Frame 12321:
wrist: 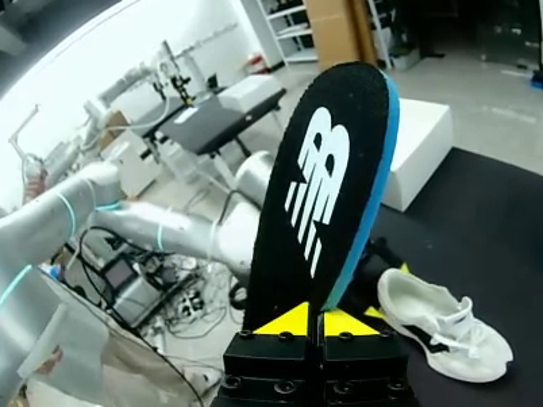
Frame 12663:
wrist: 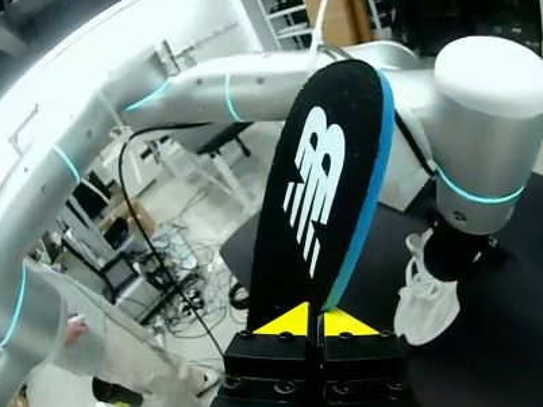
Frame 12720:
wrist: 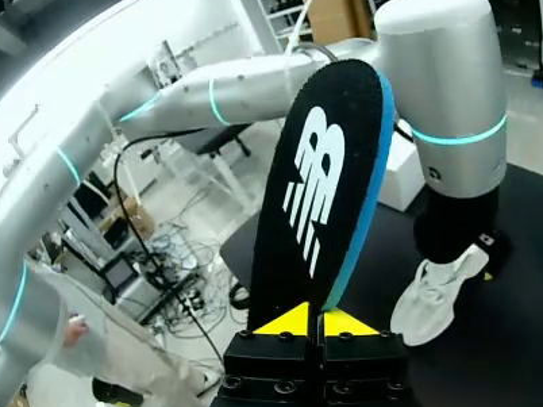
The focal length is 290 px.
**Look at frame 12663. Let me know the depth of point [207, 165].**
Approximately 2.89 m.

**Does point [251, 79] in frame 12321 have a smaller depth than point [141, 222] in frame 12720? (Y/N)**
Y.

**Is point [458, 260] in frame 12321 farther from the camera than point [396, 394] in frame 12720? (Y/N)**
Y.

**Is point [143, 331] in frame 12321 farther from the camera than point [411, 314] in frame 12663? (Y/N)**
Y.

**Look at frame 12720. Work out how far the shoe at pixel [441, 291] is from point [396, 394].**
Approximately 0.42 m.

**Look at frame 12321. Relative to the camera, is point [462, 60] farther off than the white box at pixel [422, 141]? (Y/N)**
Y.

